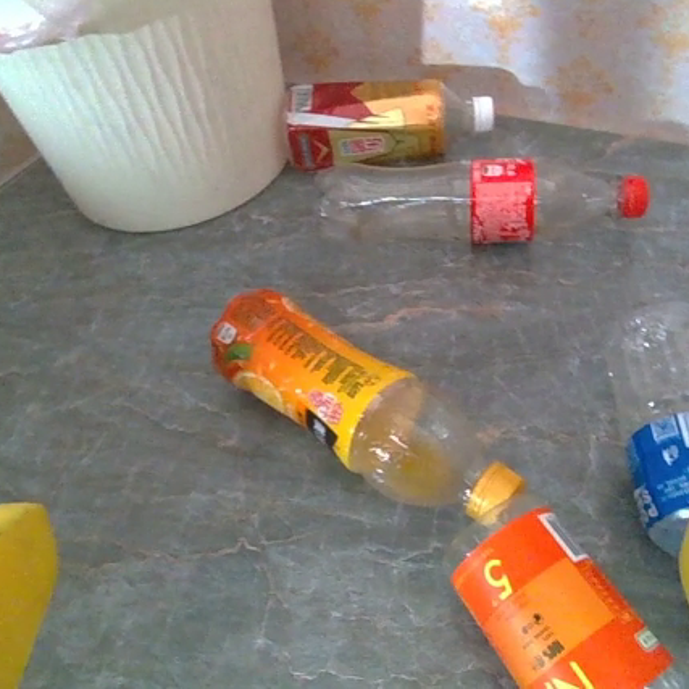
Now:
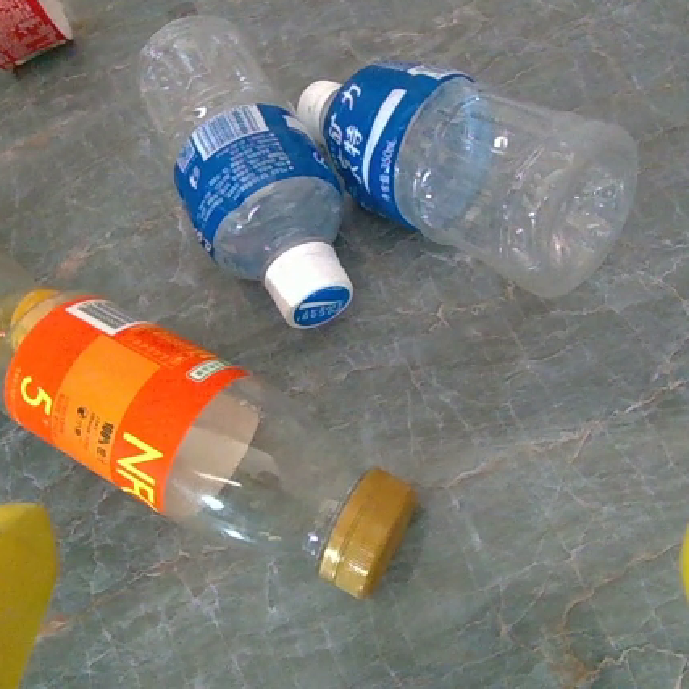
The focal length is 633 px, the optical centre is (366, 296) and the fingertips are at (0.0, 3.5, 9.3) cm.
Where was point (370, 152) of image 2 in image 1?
out of view
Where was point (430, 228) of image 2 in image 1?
out of view
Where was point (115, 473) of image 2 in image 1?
[541, 685]
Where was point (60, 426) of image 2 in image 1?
[508, 615]
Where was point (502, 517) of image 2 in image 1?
out of view
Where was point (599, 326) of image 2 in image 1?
out of view
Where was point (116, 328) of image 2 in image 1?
[576, 555]
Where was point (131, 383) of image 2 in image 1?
[589, 619]
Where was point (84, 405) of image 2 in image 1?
[542, 614]
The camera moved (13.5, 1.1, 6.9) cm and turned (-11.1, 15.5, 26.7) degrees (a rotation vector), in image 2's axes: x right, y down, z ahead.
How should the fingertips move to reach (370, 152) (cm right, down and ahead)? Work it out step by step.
Same point in image 1: out of view, so can't triangulate
Depth ~ 25.4 cm
Right of the camera = (x - centre x) * depth / focal length = (370 - 366) * 25.4 / 633 = 0.2 cm
Down from the camera = (y - centre y) * depth / focal length = (152 - 296) * 25.4 / 633 = -5.8 cm
Offset = (right, down, depth) - fingertips = (0.2, -5.8, 25.4) - (0.0, 3.5, 9.3) = (0.2, -9.3, 16.1) cm
Would the fingertips close on that exact spot? no
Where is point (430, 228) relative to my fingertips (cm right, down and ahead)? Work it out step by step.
Same point in image 1: out of view, so can't triangulate
Depth ~ 24.8 cm
Right of the camera = (x - centre x) * depth / focal length = (430 - 366) * 24.8 / 633 = 2.5 cm
Down from the camera = (y - centre y) * depth / focal length = (228 - 296) * 24.8 / 633 = -2.7 cm
Offset = (right, down, depth) - fingertips = (2.5, -2.7, 24.8) - (0.0, 3.5, 9.3) = (2.5, -6.2, 15.5) cm
Would the fingertips close on that exact spot? no
